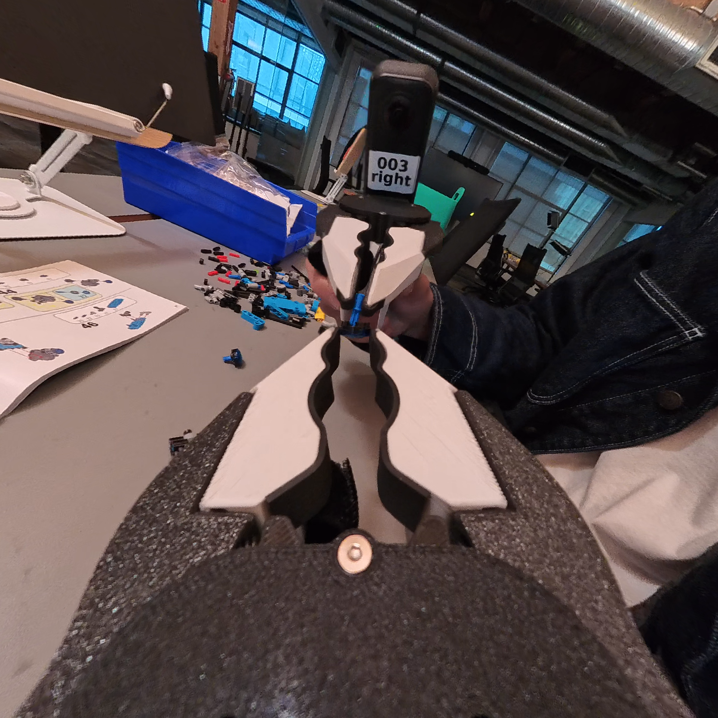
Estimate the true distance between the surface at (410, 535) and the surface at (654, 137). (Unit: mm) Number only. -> 6062
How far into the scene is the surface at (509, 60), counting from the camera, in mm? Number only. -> 3883
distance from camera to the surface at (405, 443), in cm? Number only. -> 7.7
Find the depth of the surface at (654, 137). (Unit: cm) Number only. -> 389.4
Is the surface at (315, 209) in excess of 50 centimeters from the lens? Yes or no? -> yes
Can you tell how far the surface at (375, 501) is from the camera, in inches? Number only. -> 9.0
